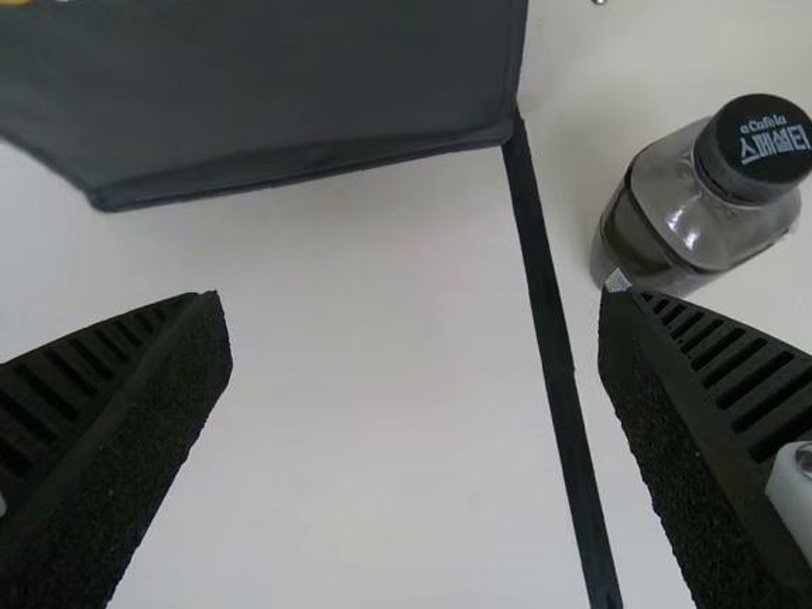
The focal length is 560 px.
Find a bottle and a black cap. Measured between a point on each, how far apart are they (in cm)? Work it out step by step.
Bottle: at (708, 198), depth ~ 22.2 cm
Black cap: at (757, 149), depth ~ 20.0 cm
Offset in the image plane ~ 1.7 cm
Depth offset = 22.2 - 20.0 = 2.2 cm
Straight-line distance = sqrt(offset in the image plane**2 + depth offset**2) = sqrt(1.7**2 + 2.2**2) = 2.8 cm
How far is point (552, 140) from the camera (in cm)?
38.7
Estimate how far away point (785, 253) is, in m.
0.36
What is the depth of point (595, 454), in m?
0.33
